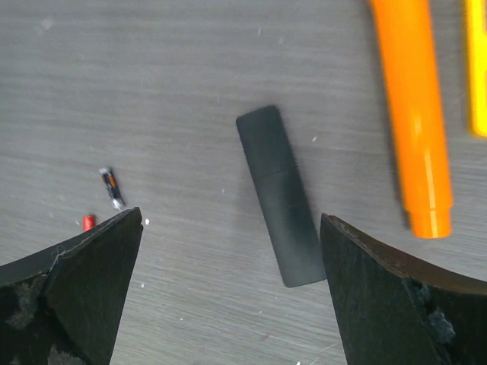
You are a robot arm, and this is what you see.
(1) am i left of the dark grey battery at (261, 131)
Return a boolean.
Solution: true
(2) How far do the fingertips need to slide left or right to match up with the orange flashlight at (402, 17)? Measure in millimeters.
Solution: right: 118 millimeters
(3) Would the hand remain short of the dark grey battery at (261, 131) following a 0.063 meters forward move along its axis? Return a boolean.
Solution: true
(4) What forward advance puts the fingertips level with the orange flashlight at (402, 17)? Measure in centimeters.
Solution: about 15.0 centimeters
